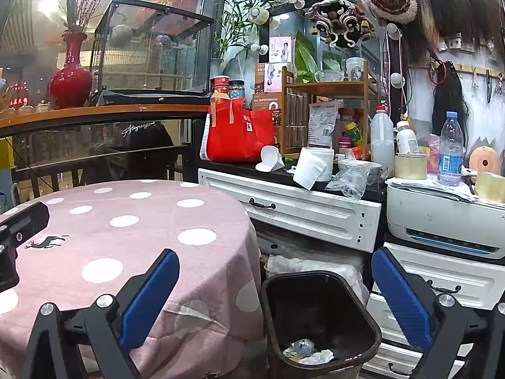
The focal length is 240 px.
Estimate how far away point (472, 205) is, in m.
0.417
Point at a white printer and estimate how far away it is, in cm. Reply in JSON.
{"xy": [455, 224], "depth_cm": 45.5}
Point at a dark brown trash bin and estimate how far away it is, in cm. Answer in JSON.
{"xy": [367, 325], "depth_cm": 40.0}
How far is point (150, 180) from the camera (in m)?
0.814
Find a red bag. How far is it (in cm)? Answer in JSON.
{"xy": [237, 134], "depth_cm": 92.3}
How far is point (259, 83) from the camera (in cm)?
109.1
